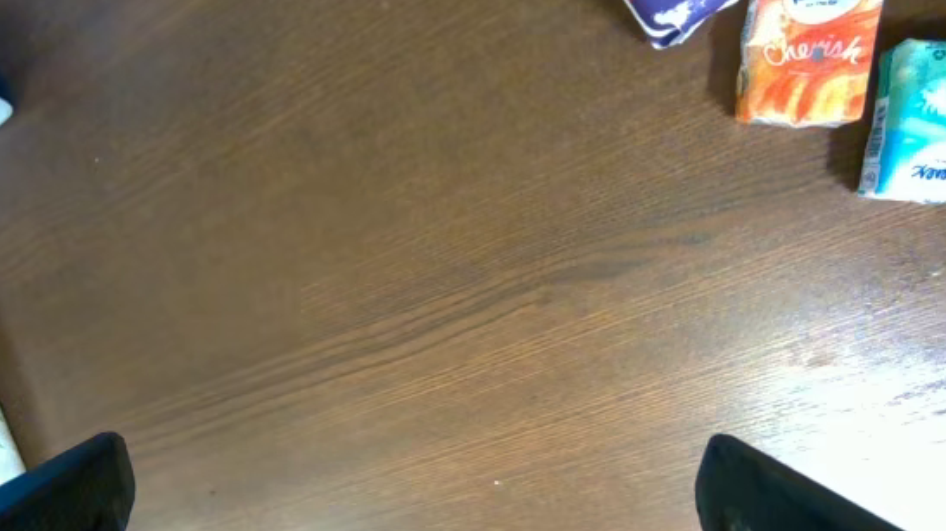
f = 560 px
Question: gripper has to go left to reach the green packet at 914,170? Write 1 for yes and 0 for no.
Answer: 0

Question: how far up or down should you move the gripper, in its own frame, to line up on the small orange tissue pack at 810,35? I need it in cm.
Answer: up 5.9 centimetres

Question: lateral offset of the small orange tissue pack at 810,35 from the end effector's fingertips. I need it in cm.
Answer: right 20.0 centimetres

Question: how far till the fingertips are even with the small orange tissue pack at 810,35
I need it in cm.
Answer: roughly 22.9 centimetres

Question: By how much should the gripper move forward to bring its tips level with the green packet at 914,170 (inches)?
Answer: roughly 8.0 inches

